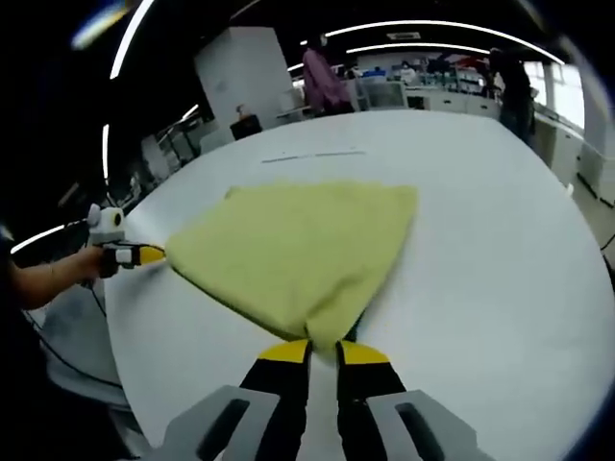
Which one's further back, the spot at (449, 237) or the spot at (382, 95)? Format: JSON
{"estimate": "spot at (382, 95)"}

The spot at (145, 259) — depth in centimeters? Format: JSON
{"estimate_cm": 23.7}

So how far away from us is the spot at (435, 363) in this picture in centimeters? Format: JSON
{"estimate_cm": 9.8}

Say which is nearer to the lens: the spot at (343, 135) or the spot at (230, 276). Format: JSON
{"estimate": "spot at (230, 276)"}

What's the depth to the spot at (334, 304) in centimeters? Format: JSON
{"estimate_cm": 13.4}

